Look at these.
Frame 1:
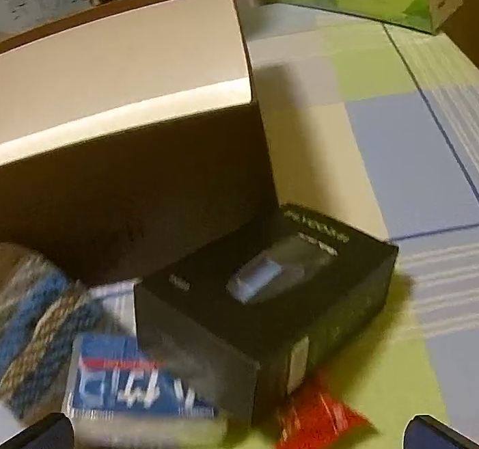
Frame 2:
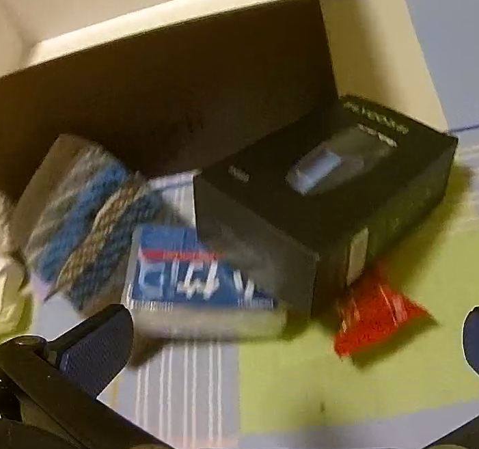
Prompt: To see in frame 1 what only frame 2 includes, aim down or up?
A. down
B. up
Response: A

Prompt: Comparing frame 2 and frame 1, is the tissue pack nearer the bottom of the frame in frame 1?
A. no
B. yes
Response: B

